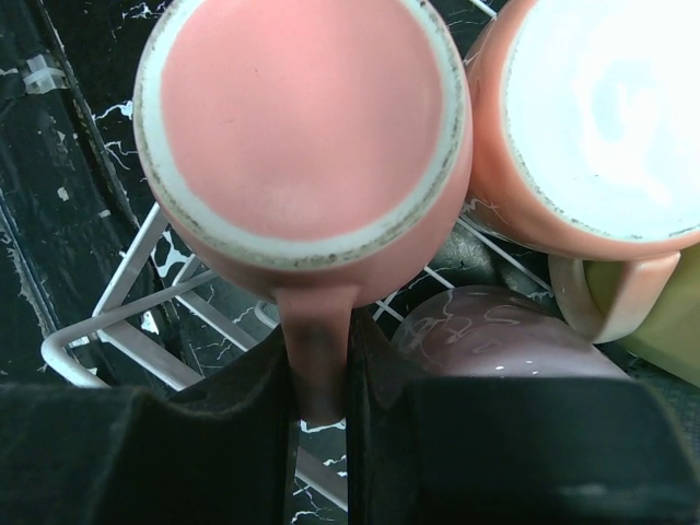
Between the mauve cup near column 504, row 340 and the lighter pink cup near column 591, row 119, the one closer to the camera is the lighter pink cup.
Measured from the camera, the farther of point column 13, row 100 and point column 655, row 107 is point column 13, row 100.
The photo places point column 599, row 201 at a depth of 11 cm.
